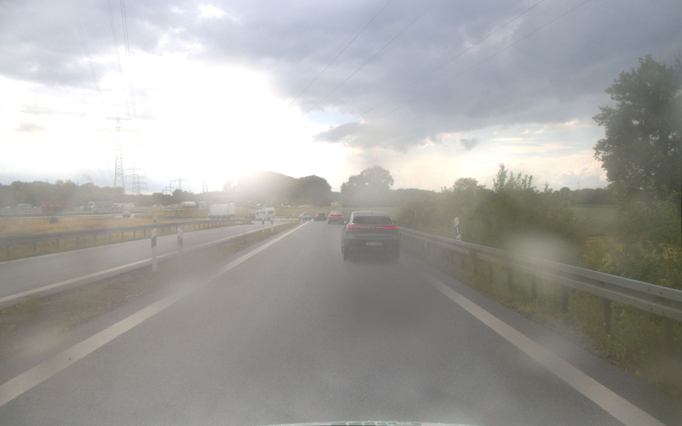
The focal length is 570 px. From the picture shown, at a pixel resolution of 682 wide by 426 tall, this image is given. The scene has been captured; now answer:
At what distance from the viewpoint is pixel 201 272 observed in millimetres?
15057

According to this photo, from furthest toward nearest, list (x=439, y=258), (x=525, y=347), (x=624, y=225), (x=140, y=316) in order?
(x=439, y=258)
(x=624, y=225)
(x=140, y=316)
(x=525, y=347)

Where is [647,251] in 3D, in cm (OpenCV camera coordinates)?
(559, 75, 1066)

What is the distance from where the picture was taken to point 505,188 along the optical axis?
2202 centimetres

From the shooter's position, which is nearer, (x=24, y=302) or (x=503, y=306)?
(x=503, y=306)

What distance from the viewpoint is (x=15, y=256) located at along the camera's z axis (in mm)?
21005

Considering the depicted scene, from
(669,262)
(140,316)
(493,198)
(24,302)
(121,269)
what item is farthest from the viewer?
(493,198)

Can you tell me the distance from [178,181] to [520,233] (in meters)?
9.83

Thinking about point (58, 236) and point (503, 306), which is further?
point (58, 236)

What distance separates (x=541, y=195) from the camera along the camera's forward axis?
17634mm

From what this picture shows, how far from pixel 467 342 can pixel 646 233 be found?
5.20 metres

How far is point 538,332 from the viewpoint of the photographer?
24.0 feet

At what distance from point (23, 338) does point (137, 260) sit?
7501 mm

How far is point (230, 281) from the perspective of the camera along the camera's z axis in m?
12.3

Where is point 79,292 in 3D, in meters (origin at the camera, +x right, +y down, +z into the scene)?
(-5.26, 1.55, 11.28)

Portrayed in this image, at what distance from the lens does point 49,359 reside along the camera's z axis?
5900 mm

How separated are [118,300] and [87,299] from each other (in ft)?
1.66

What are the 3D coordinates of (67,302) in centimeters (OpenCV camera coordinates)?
(-487, 155, 999)

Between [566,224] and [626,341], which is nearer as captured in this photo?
[626,341]

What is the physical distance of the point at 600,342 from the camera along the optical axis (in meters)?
6.78

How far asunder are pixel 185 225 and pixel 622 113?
7878 cm

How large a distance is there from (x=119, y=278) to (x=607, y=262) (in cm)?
1088

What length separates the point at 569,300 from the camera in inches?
344
